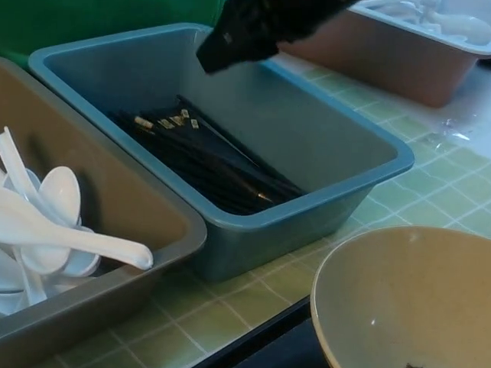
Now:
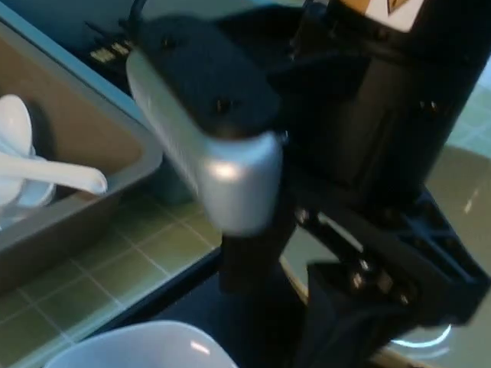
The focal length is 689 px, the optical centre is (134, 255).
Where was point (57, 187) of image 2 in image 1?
[102, 259]
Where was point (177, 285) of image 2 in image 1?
[214, 363]
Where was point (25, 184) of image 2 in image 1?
[71, 254]
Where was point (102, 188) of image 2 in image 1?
[147, 264]
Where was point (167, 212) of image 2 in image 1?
[206, 289]
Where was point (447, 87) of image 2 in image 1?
moved
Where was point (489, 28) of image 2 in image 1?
moved
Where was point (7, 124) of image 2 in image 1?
[57, 194]
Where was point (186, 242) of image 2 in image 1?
[224, 320]
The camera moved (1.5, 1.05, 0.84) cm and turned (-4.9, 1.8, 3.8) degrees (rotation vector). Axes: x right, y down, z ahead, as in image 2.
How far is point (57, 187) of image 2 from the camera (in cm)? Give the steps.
Same point in image 1: (102, 259)
Lens distortion: small
With the camera's turn undone = (102, 259) rotated by (4.9, -1.8, -3.8) degrees = (79, 203)
Shift in x = 79 − 57 = 22 px
Pixels from centre = 79 − 134 = -55 px
Depth = (focal length × move right − pixels from centre × move ahead) ÷ shift = (689 × 1.5 − (-55) × 0.84) ÷ 22 = (1033.5 − (-46.2)) ÷ 22 = 1079.7 ÷ 22 = 49.1 cm
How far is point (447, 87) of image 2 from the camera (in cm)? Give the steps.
Same point in image 1: it moved, so can't triangulate
Estimated depth ≈ 21.0 cm
